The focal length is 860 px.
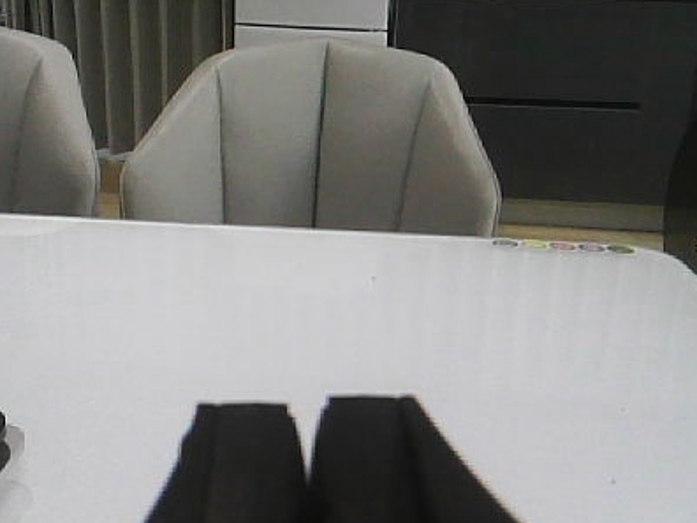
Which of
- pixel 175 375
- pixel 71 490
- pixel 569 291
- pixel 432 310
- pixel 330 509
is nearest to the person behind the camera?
pixel 330 509

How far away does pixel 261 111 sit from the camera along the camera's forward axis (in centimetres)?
117.4

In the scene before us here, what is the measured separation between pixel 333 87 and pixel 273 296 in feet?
1.757

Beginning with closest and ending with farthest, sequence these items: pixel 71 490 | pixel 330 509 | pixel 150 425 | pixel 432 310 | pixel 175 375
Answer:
pixel 330 509 → pixel 71 490 → pixel 150 425 → pixel 175 375 → pixel 432 310

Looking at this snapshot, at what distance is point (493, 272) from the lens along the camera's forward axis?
2.660 ft

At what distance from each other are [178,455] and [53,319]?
0.694 feet

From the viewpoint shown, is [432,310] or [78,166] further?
[78,166]

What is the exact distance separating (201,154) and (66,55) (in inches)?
9.91

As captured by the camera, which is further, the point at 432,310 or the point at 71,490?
the point at 432,310

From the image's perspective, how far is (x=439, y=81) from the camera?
3.773ft

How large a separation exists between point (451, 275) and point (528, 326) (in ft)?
0.386

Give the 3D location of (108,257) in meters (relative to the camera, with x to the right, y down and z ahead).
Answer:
(-0.223, -0.003, 0.792)

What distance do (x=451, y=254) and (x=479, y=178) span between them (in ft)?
0.772

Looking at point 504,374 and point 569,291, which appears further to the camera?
point 569,291

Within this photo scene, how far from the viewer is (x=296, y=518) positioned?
9.0 cm

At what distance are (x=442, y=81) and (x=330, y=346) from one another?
60.3 centimetres

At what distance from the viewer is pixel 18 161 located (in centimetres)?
114.0

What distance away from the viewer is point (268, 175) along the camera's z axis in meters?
1.180

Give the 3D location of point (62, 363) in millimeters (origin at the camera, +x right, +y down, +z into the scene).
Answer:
(-198, 71, 593)

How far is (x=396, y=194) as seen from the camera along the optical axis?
115.3 centimetres

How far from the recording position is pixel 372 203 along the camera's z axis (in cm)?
116.6

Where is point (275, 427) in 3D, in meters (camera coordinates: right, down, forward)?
(-0.009, 0.020, 0.106)

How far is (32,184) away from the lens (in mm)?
1122
